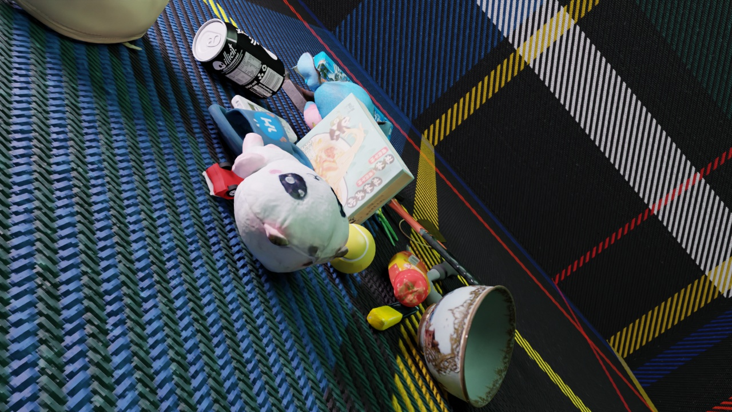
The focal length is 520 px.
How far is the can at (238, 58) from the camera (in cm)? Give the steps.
Opposite edges: (196, 32), (282, 83)
Physical size across the line of sight ≈ 16.4 cm
Apparent size = sqrt((282 - 196)^2 + (83 - 32)^2) = 100 px
Distance = focal length * physical size / apparent size = 520 * 16.4 / 100 = 85.3 cm
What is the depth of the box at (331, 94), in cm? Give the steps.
Opposite edges: (301, 54), (390, 138)
Physical size across the line of sight ≈ 26.9 cm
Apparent size = sqrt((390 - 301)^2 + (138 - 54)^2) = 122 px
Distance = focal length * physical size / apparent size = 520 * 26.9 / 122 = 114.7 cm
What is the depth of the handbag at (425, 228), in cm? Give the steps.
Opposite edges: (399, 229), (441, 234)
Physical size across the line of sight ≈ 9.4 cm
Apparent size = sqrt((441 - 399)^2 + (234 - 229)^2) = 42 px
Distance = focal length * physical size / apparent size = 520 * 9.4 / 42 = 116.4 cm
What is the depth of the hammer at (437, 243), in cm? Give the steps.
Opposite edges: (390, 200), (476, 285)
Physical size across the line of sight ≈ 24.3 cm
Apparent size = sqrt((476 - 390)^2 + (285 - 200)^2) = 121 px
Distance = focal length * physical size / apparent size = 520 * 24.3 / 121 = 104.4 cm
